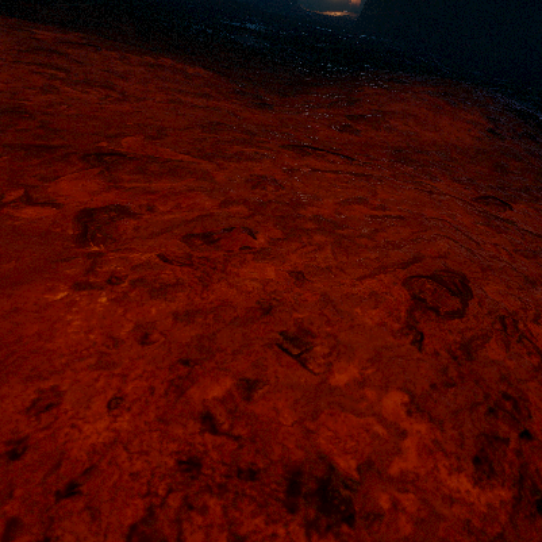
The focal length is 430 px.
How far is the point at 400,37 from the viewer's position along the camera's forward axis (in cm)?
730

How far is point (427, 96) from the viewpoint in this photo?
8.92ft

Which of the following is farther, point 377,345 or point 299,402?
point 377,345

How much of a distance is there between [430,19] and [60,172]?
7950 millimetres

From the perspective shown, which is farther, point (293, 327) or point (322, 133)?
point (322, 133)

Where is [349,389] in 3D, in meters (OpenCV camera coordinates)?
(0.12, 0.18, 0.64)

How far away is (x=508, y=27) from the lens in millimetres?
6905

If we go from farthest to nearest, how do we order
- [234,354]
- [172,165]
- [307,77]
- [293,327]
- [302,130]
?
[307,77], [302,130], [172,165], [293,327], [234,354]

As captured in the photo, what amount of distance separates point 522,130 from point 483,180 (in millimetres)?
1100

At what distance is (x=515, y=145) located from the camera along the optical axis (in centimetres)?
226

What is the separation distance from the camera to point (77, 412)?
23.7 inches

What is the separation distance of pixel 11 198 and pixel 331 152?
1170mm

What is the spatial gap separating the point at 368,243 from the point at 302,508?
0.70m

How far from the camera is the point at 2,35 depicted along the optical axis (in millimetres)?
2236

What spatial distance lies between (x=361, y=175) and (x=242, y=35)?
373 cm

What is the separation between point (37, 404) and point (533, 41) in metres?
8.57

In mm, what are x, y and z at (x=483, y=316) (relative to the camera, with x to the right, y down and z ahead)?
(433, 94, 833)

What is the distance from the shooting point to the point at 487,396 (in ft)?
2.16

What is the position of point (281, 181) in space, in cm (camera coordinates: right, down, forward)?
(4, -28, 136)

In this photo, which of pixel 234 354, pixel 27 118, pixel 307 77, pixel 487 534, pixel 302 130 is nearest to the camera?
pixel 487 534

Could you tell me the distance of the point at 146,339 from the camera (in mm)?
722

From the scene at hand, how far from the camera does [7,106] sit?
165cm

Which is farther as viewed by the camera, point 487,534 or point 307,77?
point 307,77
